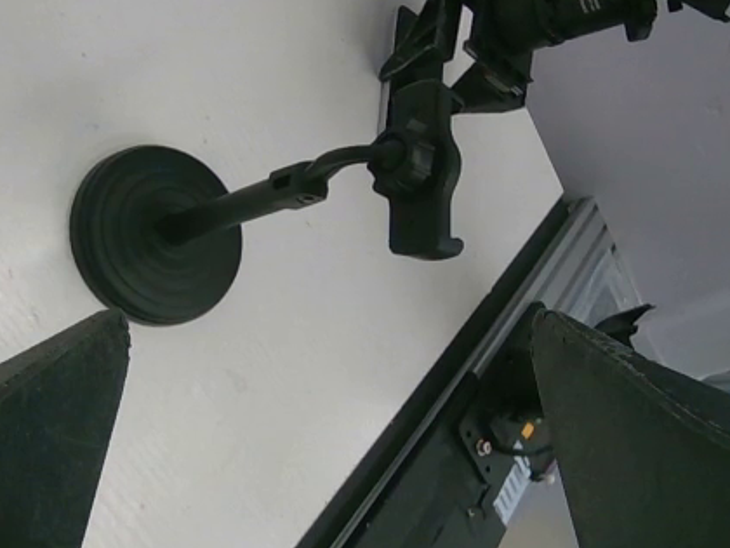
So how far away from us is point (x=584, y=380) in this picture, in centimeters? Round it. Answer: 12
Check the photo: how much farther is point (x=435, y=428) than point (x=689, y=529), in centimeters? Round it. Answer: 49
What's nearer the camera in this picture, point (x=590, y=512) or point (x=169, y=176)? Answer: point (x=590, y=512)
